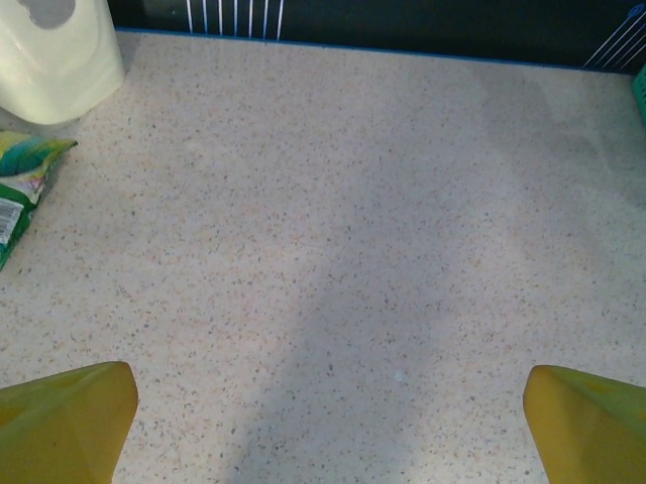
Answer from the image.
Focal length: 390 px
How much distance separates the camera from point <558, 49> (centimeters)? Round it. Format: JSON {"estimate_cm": 60}
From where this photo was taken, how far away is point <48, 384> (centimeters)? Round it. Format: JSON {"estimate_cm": 8}
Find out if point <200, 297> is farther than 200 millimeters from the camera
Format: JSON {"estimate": true}
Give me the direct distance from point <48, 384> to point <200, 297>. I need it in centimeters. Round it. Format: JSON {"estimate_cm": 28}
